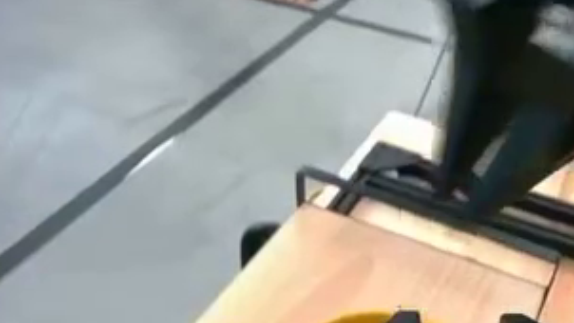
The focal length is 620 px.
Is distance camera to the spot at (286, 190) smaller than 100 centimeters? Nope
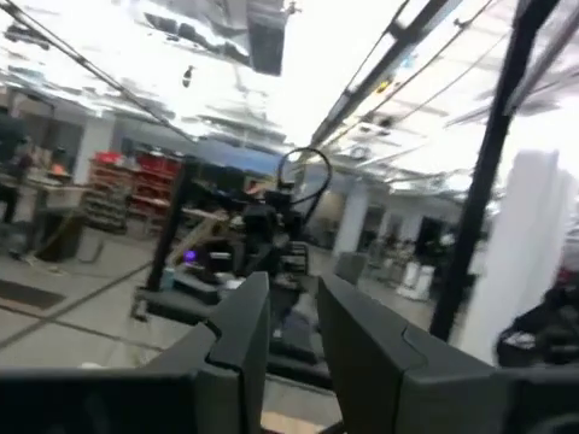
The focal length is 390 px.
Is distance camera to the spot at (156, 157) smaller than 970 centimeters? Yep
